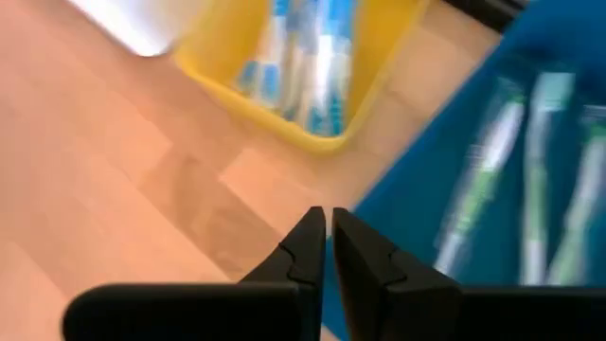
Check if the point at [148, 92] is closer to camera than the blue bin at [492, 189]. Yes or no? no
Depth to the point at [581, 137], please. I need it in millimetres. 226 mm
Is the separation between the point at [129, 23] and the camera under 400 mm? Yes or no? yes
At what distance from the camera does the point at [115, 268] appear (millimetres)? 234 mm
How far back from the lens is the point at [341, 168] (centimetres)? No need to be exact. 24 cm
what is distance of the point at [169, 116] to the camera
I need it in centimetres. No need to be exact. 26 cm
